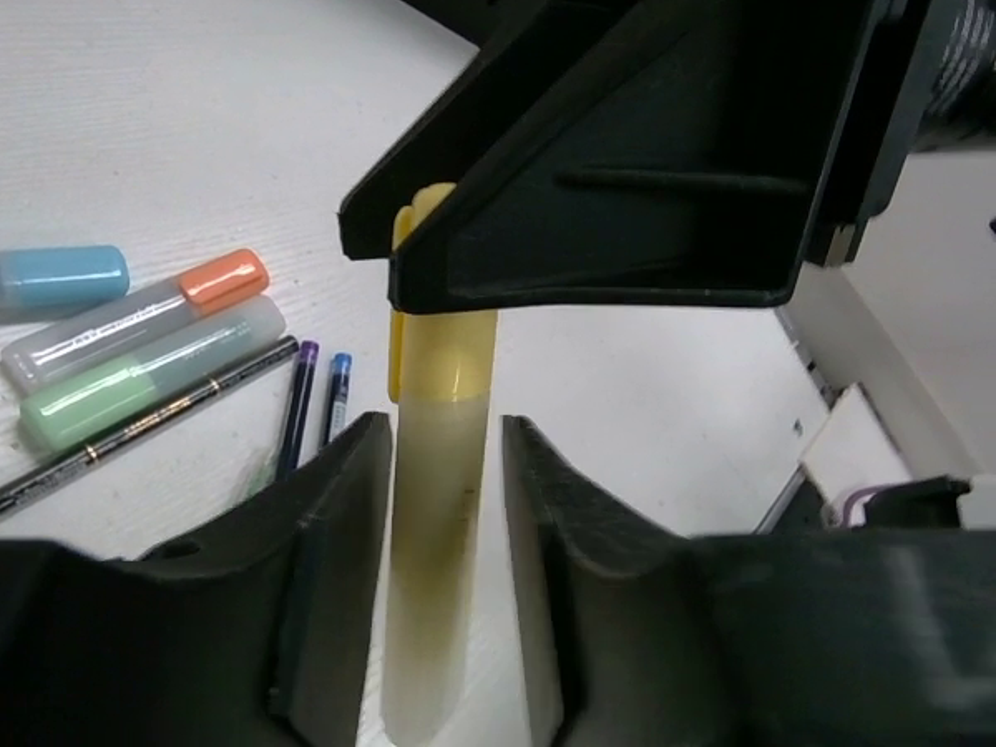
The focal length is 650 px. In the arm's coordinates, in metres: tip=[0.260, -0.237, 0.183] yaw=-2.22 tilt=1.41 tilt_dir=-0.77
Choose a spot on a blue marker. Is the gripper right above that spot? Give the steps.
Blue marker: pixel (34, 278)
Going straight down, the gripper lands at: (444, 428)
Gap right in the picture ≈ -0.097 m
Gap up in the picture ≈ 0.092 m
Picture right, in the arm's axes = (cos(yaw), sin(yaw)) = (cos(-2.22), sin(-2.22)) = (-0.605, -0.797)
Picture up, in the arm's axes = (-sin(yaw), cos(yaw)) = (0.797, -0.605)
Move = gap right × picture right + gap up × picture up = -0.097 × (-0.605, -0.797) + 0.092 × (0.797, -0.605) = (0.132, 0.022) m
New position = tip + move = (0.260, -0.237) + (0.132, 0.022) = (0.392, -0.215) m
Distance to move = √(0.132² + 0.022²) = 0.134 m
Lined up (within 0.02 m)? 0.134 ≥ 0.02, so no
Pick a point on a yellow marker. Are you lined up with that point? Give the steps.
Yellow marker: pixel (440, 449)
Going straight down, the gripper lands at: (444, 428)
Gap right in the picture ≈ -0.009 m
Gap up in the picture ≈ -0.010 m
Picture right, in the arm's axes = (cos(yaw), sin(yaw)) = (cos(-2.22), sin(-2.22)) = (-0.605, -0.797)
Picture up, in the arm's axes = (-sin(yaw), cos(yaw)) = (0.797, -0.605)
Move = gap right × picture right + gap up × picture up = -0.009 × (-0.605, -0.797) + (-0.010) × (0.797, -0.605) = (-0.003, 0.013) m
New position = tip + move = (0.260, -0.237) + (-0.003, 0.013) = (0.257, -0.224) m
Distance to move = √((-0.003)² + 0.013²) = 0.013 m
Lined up (within 0.02 m)? 0.013 < 0.02, so yes
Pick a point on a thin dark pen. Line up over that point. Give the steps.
Thin dark pen: pixel (141, 424)
Going straight down, the gripper lands at: (444, 428)
Gap right in the picture ≈ -0.044 m
Gap up in the picture ≈ 0.046 m
Picture right, in the arm's axes = (cos(yaw), sin(yaw)) = (cos(-2.22), sin(-2.22)) = (-0.605, -0.797)
Picture up, in the arm's axes = (-sin(yaw), cos(yaw)) = (0.797, -0.605)
Move = gap right × picture right + gap up × picture up = -0.044 × (-0.605, -0.797) + 0.046 × (0.797, -0.605) = (0.063, 0.007) m
New position = tip + move = (0.260, -0.237) + (0.063, 0.007) = (0.323, -0.230) m
Distance to move = √(0.063² + 0.007²) = 0.063 m
Lined up before moving (within 0.02 m)? 0.063 ≥ 0.02, so no
